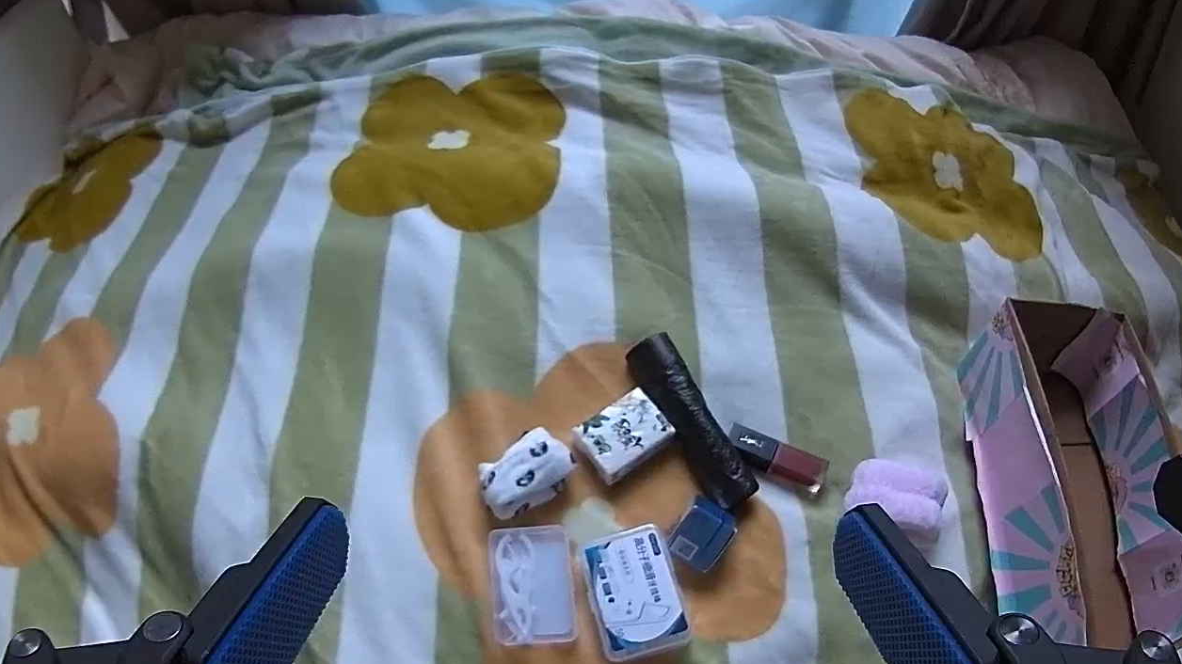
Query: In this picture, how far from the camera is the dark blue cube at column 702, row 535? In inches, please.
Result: 14.6 inches
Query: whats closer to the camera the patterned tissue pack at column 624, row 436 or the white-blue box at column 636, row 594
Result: the white-blue box
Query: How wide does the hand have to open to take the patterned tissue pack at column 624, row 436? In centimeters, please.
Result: 6.6 centimeters
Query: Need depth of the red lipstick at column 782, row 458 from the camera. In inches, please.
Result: 16.5 inches
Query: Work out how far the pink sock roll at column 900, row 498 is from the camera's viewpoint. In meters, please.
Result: 0.369 meters
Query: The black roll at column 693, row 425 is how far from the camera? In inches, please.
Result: 16.8 inches
